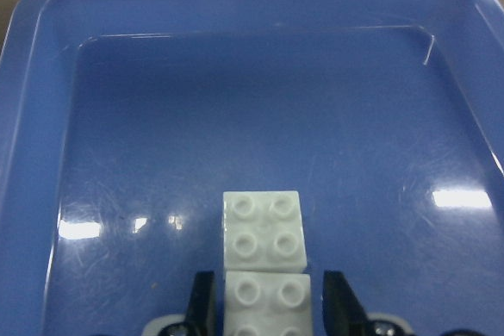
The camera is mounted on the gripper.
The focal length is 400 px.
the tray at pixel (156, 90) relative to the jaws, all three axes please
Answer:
0.058 m left; 0.086 m up; 0.065 m forward
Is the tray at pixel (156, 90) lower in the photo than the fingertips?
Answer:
no
